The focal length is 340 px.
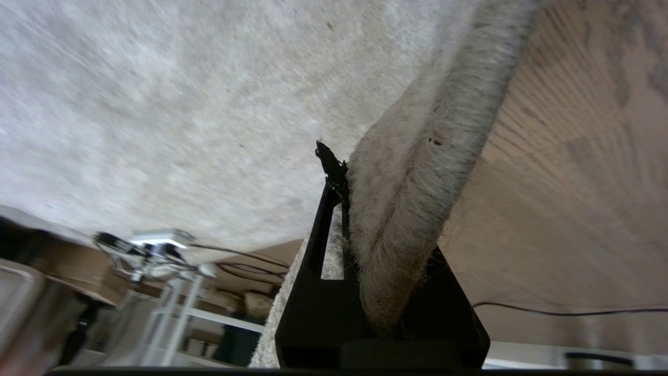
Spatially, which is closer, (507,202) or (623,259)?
(507,202)

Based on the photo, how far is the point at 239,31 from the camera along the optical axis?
256mm

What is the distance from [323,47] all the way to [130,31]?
16.7cm

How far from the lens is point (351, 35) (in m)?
0.237

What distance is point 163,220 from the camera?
2.610 feet

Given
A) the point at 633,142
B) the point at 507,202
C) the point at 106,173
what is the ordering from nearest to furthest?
the point at 633,142 < the point at 507,202 < the point at 106,173

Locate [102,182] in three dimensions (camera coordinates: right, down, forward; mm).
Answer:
(-446, -31, 649)

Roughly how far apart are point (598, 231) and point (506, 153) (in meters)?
0.217

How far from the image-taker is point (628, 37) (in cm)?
21.6

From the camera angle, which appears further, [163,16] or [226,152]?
[226,152]

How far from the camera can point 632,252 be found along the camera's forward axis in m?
0.458

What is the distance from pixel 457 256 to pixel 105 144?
0.583 metres

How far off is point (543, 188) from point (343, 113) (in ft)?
0.771

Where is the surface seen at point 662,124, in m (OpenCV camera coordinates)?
(0.261, -0.059, 0.267)

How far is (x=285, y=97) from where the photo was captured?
0.316 m

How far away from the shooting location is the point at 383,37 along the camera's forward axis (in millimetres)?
234

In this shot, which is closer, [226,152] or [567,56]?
[567,56]

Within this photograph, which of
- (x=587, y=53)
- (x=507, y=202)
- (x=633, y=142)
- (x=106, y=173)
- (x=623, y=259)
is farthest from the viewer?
(x=106, y=173)

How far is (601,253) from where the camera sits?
1.557 feet

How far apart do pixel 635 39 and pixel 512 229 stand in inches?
11.08

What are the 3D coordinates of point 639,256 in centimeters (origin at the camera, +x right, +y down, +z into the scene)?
(42.4, 8.0, 46.6)

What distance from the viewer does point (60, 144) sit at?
541 mm

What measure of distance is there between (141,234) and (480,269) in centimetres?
87.4
